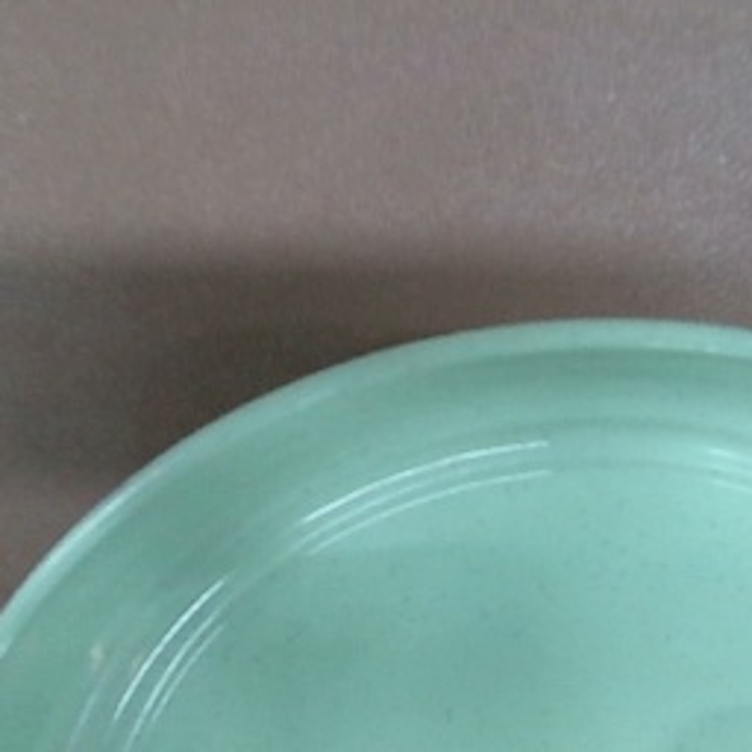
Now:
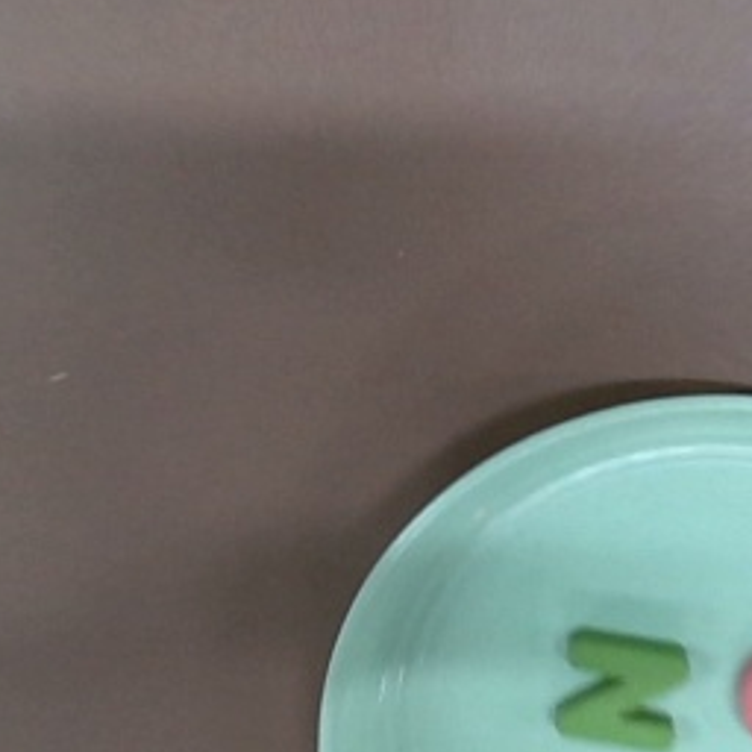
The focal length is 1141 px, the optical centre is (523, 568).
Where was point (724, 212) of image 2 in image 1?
[581, 25]
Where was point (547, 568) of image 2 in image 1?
[311, 670]
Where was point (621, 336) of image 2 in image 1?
[414, 254]
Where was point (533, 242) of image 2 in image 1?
[251, 89]
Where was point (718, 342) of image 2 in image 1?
[583, 259]
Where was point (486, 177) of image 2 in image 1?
out of view
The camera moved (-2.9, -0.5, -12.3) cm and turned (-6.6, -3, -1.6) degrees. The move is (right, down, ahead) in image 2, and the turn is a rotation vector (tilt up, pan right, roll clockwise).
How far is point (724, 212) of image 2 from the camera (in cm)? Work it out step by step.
Same point in image 1: (581, 25)
Lens distortion: small
With the camera's turn undone = (581, 25) rotated by (6.6, 3, 1.6) degrees = (665, -146)
Shift in y = -146 - 212 = -358 px
Pixels from centre = -146 - 568 = -714 px
Depth = (focal length · move down - pixels from centre · move ahead) / shift = (1141 · (-0.5) - (-714) · (-12.3)) / (-358) = (-570.5 - 8782.2) / (-358) = -9352.7 / (-358) = 26.1 cm
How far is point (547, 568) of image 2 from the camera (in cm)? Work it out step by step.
Same point in image 1: (311, 670)
Lens distortion: small
With the camera's turn undone = (311, 670) rotated by (6.6, 3, 1.6) degrees = (372, 533)
Shift in x = 372 - 547 = -175 px
Pixels from centre = 372 - 523 = -151 px
Depth = (focal length · move right - pixels from centre · move ahead) / shift = (1141 · (-2.9) - (-151) · (-12.3)) / (-175) = (-3308.9 - 1857.3) / (-175) = -5166.2 / (-175) = 29.5 cm
